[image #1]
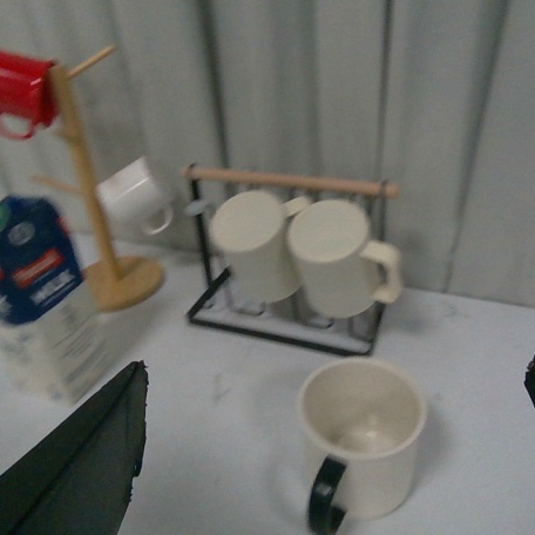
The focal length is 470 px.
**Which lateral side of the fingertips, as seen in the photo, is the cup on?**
right

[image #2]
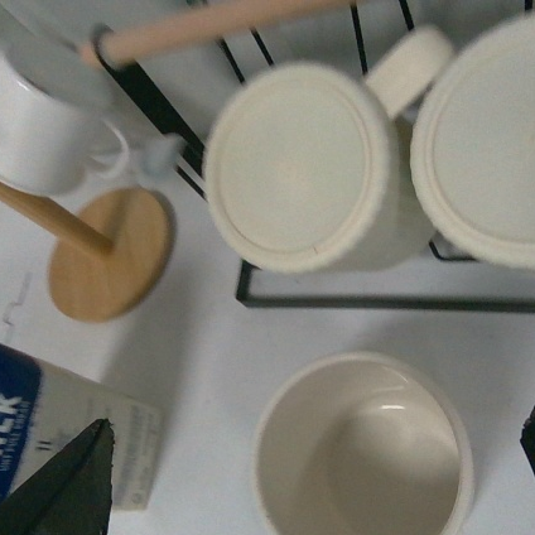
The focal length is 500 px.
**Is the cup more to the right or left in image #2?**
right

